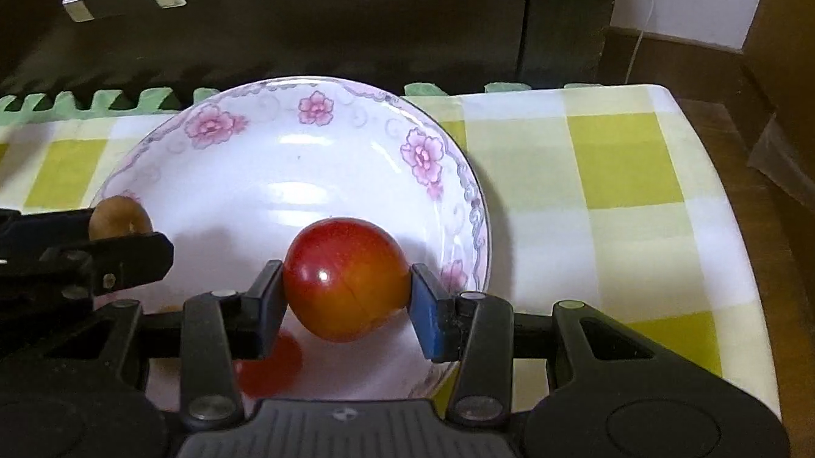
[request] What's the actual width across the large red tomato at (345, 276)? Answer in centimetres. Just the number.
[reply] 3.7
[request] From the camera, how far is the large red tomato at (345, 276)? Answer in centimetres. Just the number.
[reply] 12.5
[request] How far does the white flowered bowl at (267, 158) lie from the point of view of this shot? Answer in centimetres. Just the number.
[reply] 23.1
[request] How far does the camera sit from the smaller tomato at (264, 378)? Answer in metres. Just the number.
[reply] 0.149
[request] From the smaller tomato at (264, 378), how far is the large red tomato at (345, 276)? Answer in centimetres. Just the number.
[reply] 5.9
